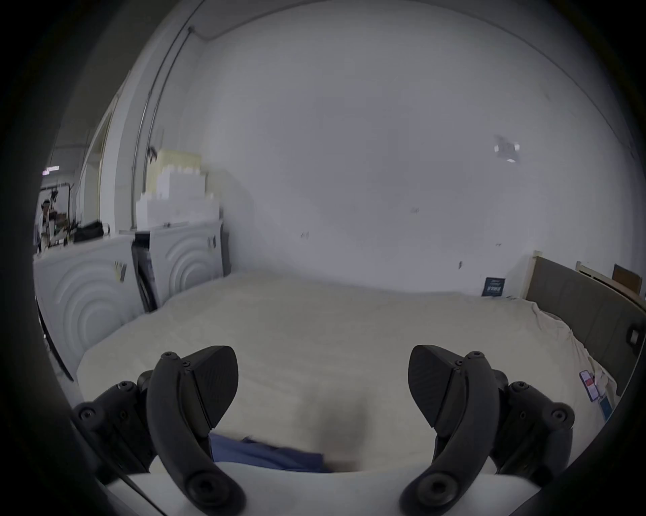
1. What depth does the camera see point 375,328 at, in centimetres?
66.0 centimetres
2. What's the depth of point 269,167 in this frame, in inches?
44.8 inches
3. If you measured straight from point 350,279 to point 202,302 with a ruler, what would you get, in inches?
33.0 inches
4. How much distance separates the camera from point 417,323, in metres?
0.688 metres
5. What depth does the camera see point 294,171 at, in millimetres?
1103 millimetres
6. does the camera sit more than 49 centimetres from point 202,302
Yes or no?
yes
